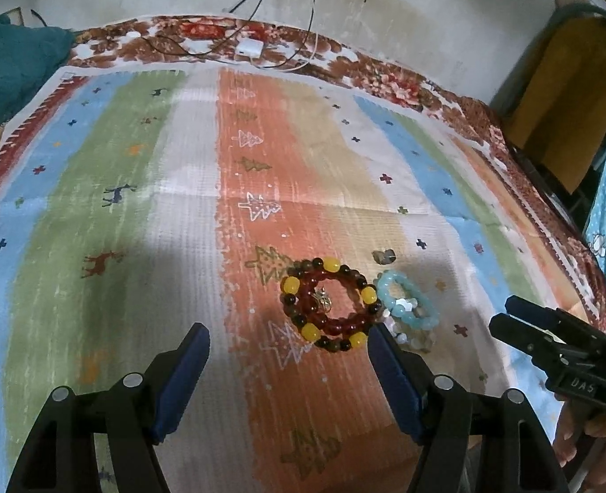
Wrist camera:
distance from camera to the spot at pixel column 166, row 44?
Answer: 503 millimeters
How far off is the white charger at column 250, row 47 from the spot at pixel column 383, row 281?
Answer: 709 millimeters
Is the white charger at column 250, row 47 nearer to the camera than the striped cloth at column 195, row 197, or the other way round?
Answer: the striped cloth
